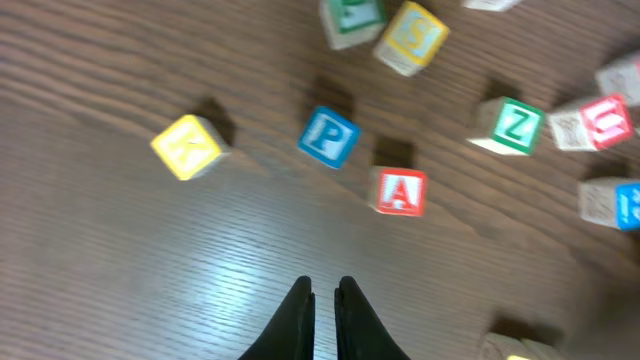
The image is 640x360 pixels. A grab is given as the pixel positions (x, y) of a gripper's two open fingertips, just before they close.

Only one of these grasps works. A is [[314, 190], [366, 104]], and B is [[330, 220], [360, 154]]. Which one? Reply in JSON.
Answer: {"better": "A", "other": "finger_hits_object"}

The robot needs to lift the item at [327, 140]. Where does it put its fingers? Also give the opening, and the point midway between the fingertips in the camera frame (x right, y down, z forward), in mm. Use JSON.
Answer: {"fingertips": [[291, 118], [358, 158]], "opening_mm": 54, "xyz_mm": [2, -29, 225]}

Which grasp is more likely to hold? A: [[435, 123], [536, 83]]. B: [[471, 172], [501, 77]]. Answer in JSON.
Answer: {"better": "B", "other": "slips"}

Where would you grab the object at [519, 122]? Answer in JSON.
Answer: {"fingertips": [[447, 153], [545, 106]]}

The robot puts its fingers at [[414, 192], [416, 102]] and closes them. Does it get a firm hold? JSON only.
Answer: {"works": false, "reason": "finger_hits_object"}

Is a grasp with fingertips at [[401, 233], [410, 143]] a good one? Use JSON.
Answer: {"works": true}

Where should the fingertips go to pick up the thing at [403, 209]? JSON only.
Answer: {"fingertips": [[354, 185], [426, 188]]}

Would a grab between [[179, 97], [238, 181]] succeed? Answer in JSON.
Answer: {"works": true}

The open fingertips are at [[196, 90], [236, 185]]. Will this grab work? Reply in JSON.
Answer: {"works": true}

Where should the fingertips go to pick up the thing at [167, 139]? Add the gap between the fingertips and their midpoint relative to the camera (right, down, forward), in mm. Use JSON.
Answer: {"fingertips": [[167, 171], [230, 123]], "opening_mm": 54, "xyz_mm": [-83, -22, 219]}

